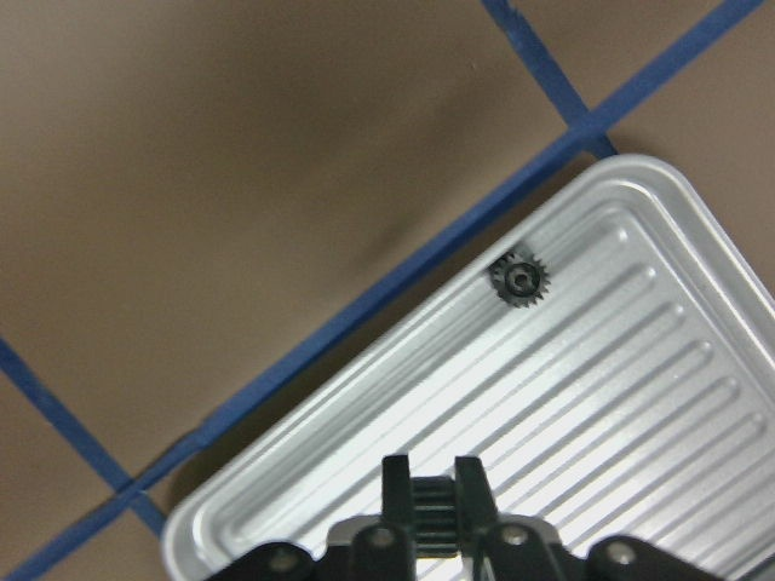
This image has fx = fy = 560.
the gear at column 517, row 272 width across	2.0 centimetres.
